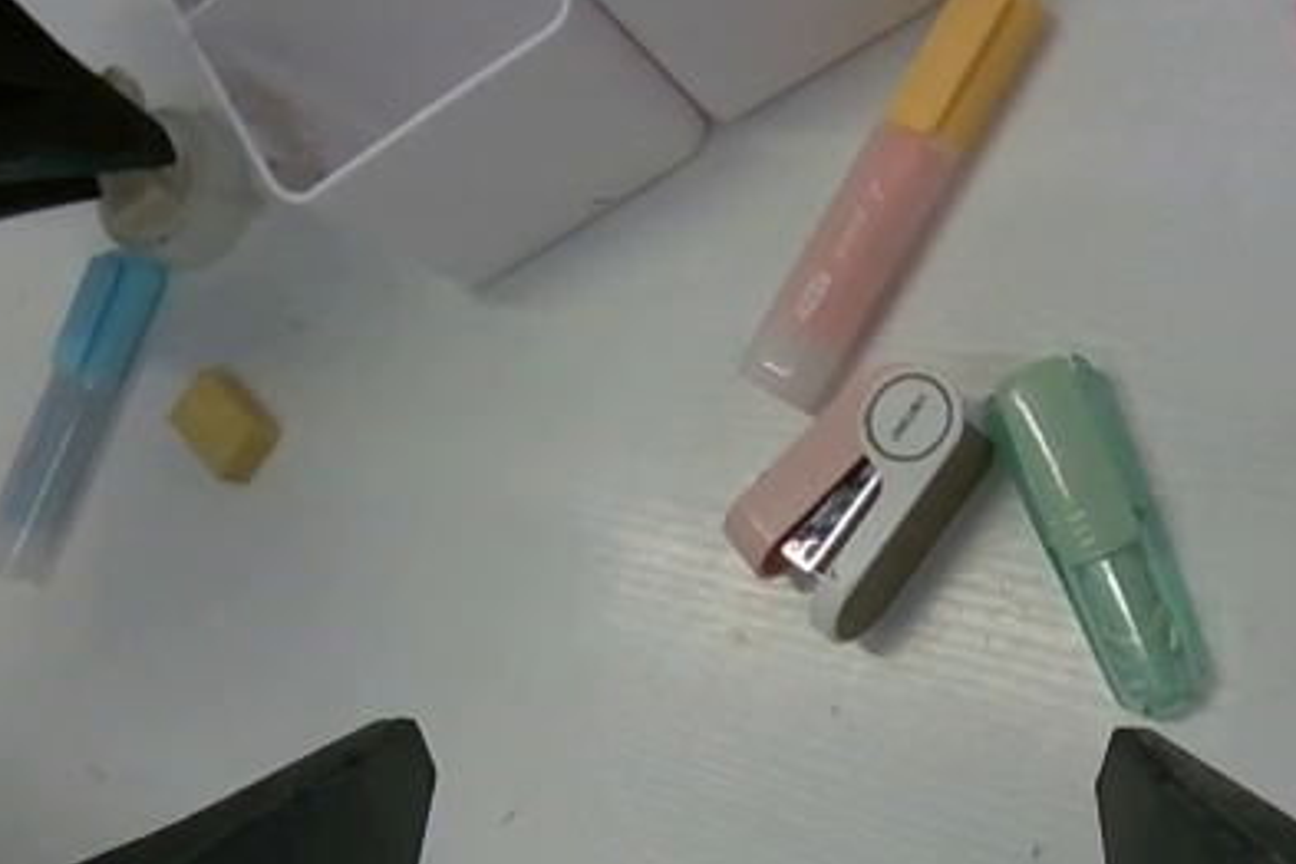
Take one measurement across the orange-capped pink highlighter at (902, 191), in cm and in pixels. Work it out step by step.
Real size ≈ 2.5 cm
Edge pixels: (854, 164), (940, 213)
Size in pixels = √((940 - 854)² + (213 - 164)²) = 99 px
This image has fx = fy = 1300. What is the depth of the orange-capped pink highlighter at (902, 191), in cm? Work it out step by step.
Depth = focal length · real size / size in pixels = 1300 · 2.5 / 99 = 32.8 cm
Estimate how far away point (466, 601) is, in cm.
37.0
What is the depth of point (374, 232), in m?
0.342
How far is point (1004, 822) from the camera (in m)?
0.300
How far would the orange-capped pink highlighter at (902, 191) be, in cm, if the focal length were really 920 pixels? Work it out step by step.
Depth = focal length · real size / size in pixels = 920 · 2.5 / 99 = 23.2 cm
